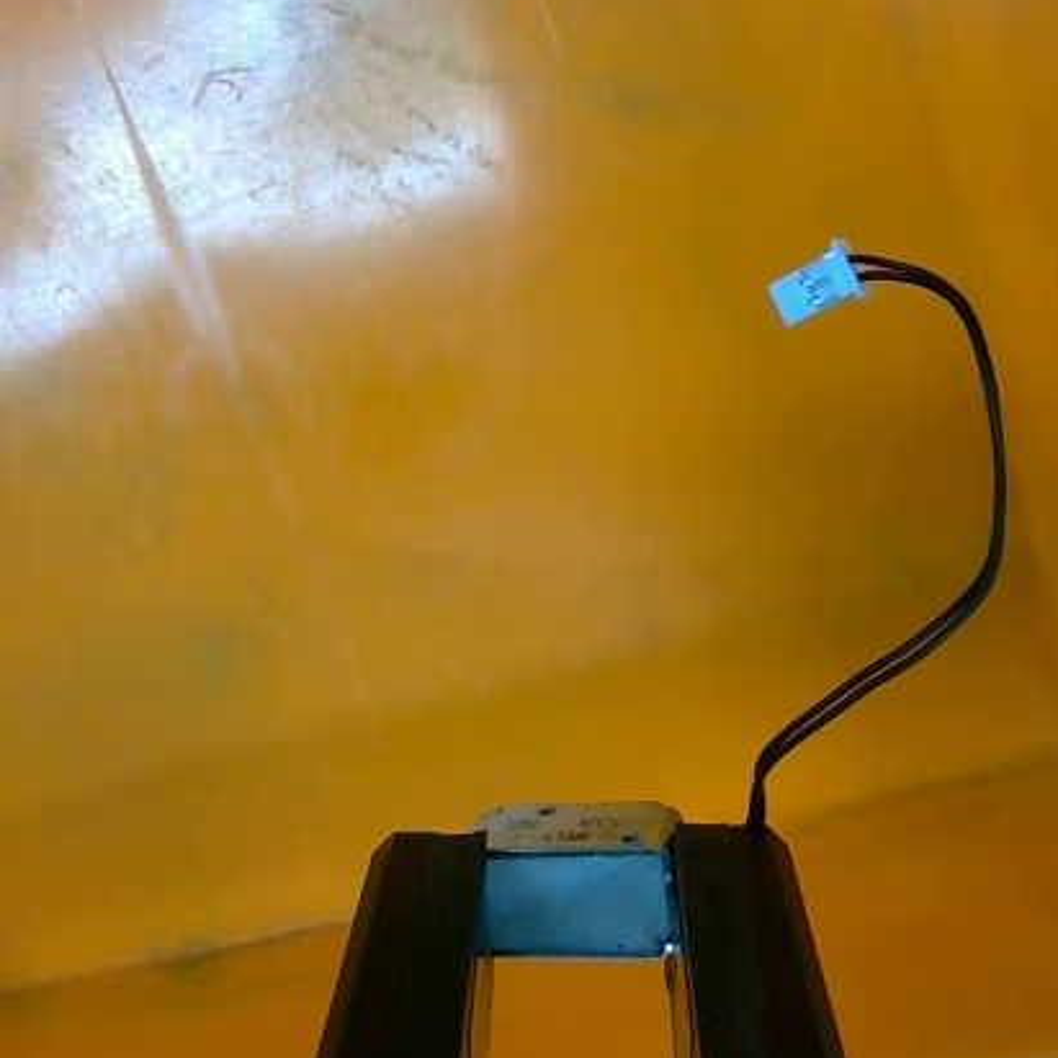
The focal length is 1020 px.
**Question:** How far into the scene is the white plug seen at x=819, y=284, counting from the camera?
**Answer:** 202 mm

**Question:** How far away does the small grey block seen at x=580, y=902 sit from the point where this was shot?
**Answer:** 99 mm

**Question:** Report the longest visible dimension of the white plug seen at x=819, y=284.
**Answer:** 18 mm

